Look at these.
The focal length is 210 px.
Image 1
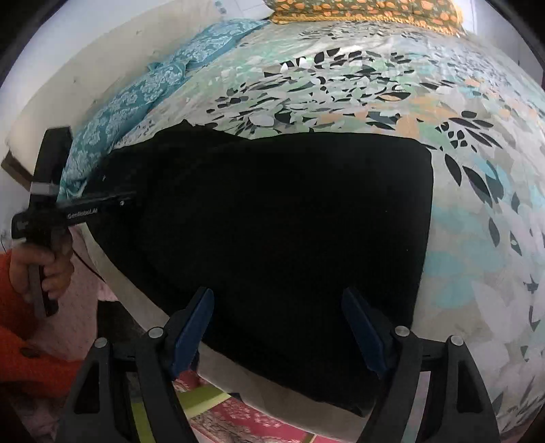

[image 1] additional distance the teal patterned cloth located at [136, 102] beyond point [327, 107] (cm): 31.2
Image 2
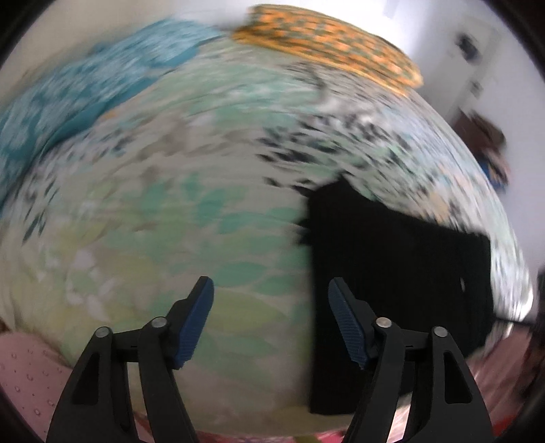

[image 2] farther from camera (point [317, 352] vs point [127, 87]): point [127, 87]
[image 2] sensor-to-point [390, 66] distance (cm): 67.5
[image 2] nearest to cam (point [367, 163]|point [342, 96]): point [367, 163]
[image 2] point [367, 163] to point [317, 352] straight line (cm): 34.3
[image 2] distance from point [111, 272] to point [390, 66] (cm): 122.7
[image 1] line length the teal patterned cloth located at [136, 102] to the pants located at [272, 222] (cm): 81.7
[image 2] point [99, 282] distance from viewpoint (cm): 16.4
